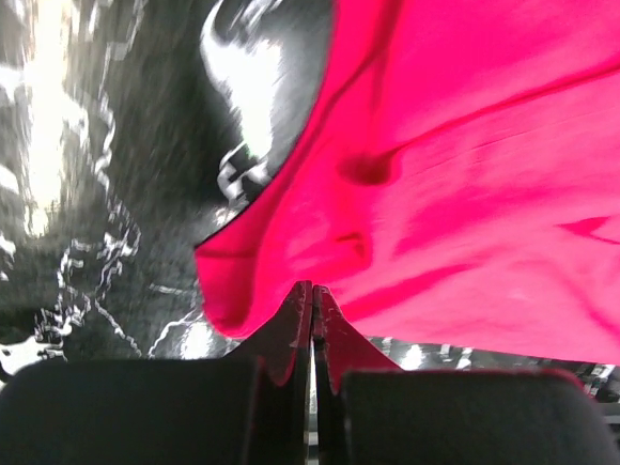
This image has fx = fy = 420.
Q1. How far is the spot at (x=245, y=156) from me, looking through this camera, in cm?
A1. The camera is 16.4 cm from the spot at (x=245, y=156).

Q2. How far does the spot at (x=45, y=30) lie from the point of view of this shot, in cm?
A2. It's about 12.8 cm away.

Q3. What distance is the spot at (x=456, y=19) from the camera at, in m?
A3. It's 0.149 m away.

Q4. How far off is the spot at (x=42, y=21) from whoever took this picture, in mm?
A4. Somewhere near 126 mm.

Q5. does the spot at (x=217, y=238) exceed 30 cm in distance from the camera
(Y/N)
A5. N

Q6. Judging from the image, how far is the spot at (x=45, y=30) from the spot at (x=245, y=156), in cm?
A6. I'd say 7.3 cm.

